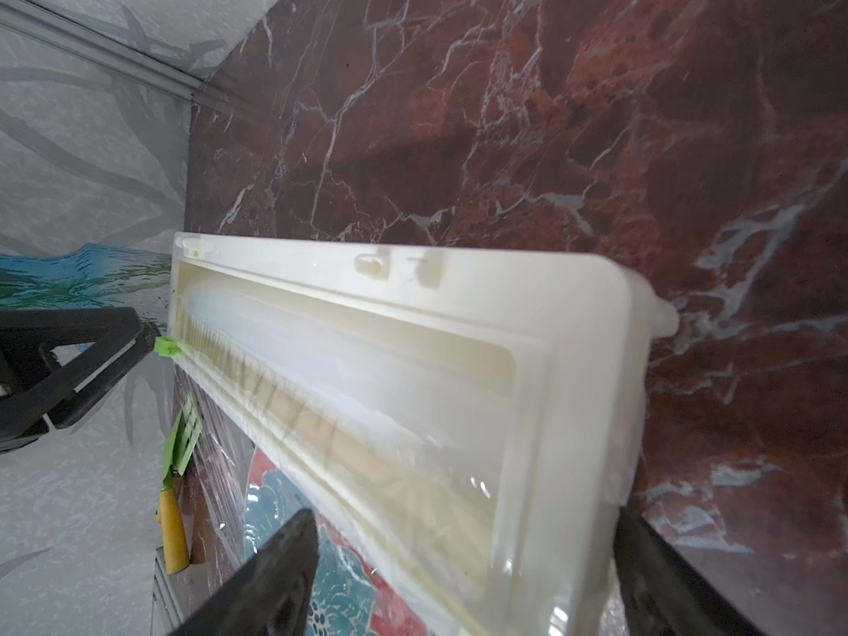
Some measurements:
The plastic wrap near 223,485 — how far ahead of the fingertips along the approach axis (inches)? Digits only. 8.9
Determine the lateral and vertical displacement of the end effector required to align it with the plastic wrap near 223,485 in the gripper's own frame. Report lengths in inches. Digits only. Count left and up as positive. (10.9, -10.1)
